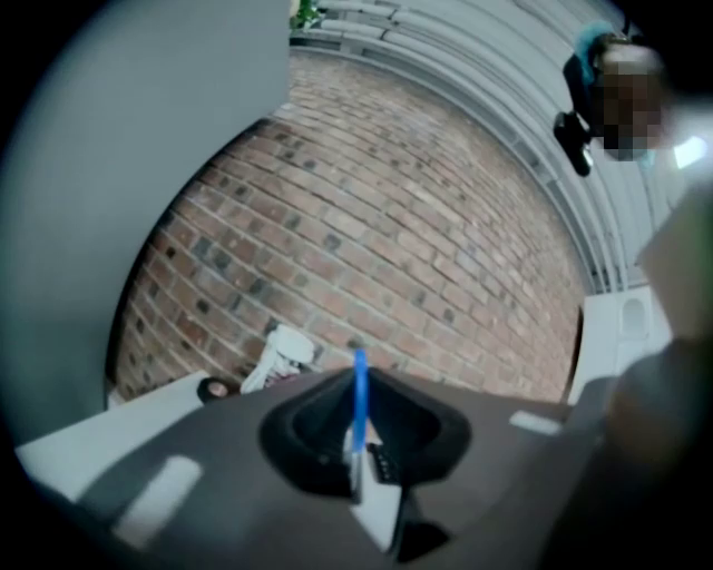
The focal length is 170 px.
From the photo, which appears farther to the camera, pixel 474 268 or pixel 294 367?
pixel 474 268

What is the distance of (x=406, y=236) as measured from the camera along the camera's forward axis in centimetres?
42.3

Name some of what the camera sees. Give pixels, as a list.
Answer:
- scissors [359, 392]

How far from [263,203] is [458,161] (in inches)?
28.79

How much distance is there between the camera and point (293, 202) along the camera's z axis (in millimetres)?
378

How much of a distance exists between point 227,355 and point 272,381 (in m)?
0.156

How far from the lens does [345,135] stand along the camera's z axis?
1.458 feet

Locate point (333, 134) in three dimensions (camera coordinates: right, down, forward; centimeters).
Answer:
(-7.9, -49.7, 43.7)

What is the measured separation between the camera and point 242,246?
0.339 m

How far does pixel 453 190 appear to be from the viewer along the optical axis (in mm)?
493

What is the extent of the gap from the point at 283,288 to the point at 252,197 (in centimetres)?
25.7

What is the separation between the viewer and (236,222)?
0.343m

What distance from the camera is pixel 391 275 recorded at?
398 millimetres

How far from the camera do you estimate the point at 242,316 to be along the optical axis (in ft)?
1.045

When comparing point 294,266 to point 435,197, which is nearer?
point 294,266

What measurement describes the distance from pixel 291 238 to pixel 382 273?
0.749ft

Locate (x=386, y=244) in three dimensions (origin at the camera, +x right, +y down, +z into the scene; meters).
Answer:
(0.070, -0.103, 0.408)
